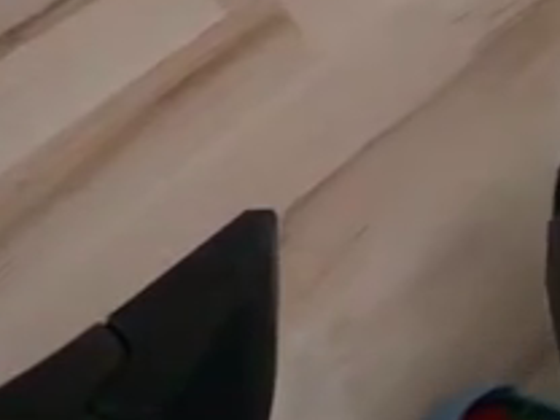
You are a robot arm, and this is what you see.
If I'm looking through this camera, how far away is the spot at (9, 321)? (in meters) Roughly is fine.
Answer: 0.39m.
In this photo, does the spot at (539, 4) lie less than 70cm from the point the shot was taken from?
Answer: Yes.
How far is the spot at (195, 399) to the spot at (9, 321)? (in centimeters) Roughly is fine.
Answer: 34cm.
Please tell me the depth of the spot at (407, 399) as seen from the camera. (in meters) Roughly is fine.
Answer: 0.42m.
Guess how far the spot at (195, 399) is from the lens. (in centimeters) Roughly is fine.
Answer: 7cm.
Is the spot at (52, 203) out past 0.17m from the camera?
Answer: Yes.
